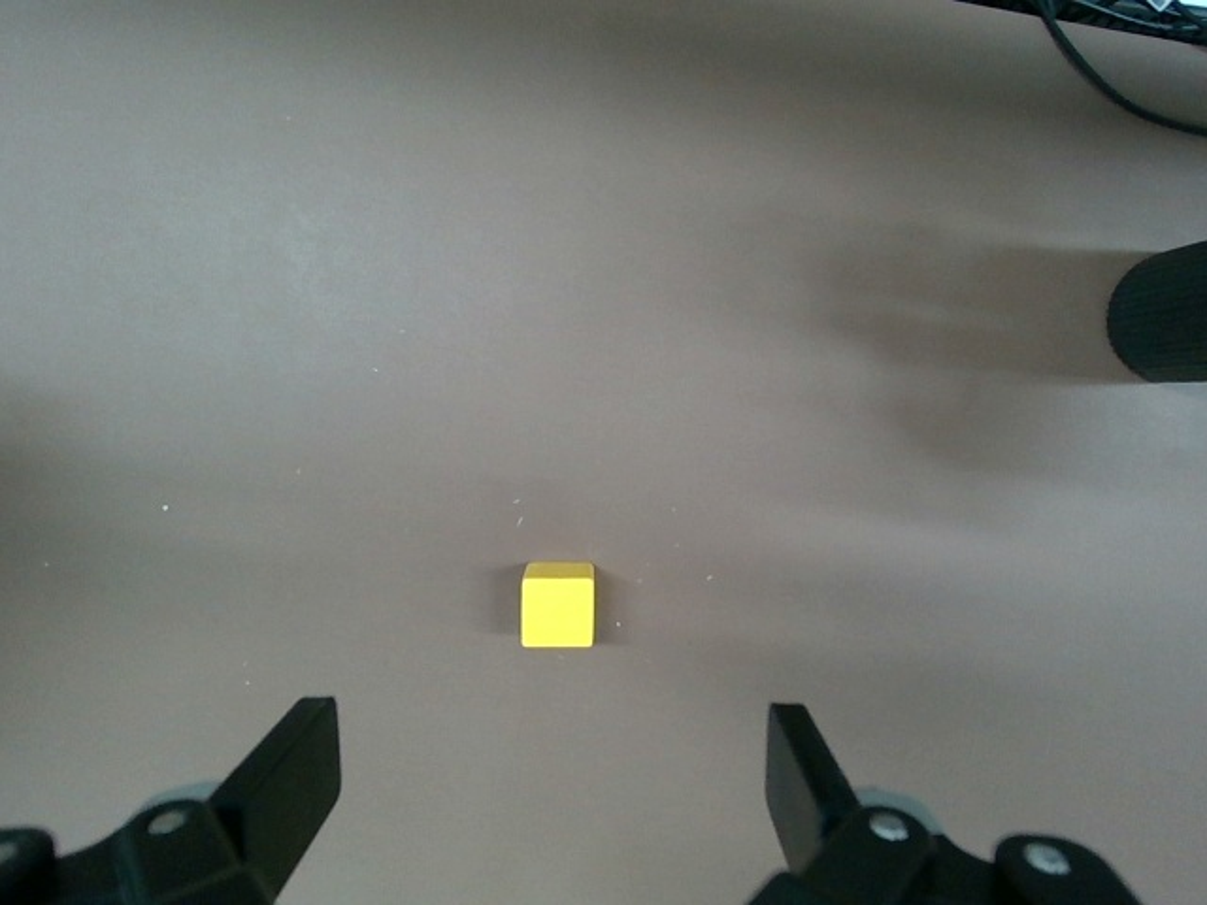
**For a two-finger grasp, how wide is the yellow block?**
About 5.0 cm

